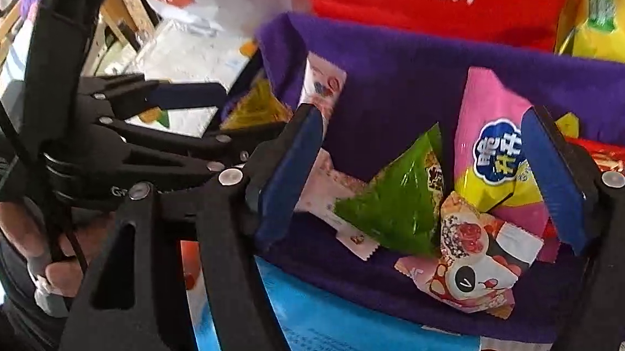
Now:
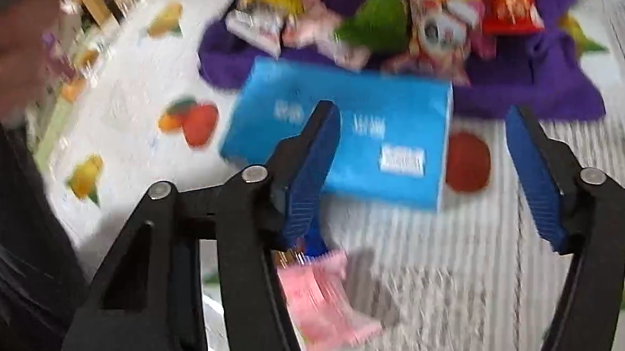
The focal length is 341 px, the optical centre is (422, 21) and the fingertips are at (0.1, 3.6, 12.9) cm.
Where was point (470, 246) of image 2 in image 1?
out of view
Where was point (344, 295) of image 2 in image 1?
out of view
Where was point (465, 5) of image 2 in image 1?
[524, 231]
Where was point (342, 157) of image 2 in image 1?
out of view
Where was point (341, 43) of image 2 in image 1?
[345, 224]
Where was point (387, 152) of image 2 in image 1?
out of view
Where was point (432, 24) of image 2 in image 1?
[468, 267]
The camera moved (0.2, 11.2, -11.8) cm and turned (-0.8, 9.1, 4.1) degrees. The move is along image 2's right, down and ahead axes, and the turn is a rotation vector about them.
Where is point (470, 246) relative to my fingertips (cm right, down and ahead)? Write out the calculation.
Same point in image 1: out of view, so can't triangulate
Estimated depth ≈ 19.4 cm
Right of the camera ≈ 3.3 cm
Down from the camera ≈ 15.4 cm
Offset = (right, down, depth) − fingertips = (3.3, 15.4, 19.4) − (0.1, 3.6, 12.9) = (3.2, 11.8, 6.5) cm
Between the fingers? no
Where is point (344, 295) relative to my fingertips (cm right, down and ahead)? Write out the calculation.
Same point in image 1: out of view, so can't triangulate
Estimated depth ≈ 15.2 cm
Right of the camera ≈ -4.7 cm
Down from the camera ≈ 16.6 cm
Offset = (right, down, depth) − fingertips = (-4.7, 16.6, 15.2) − (0.1, 3.6, 12.9) = (-4.8, 13.0, 2.3) cm
Between the fingers? no
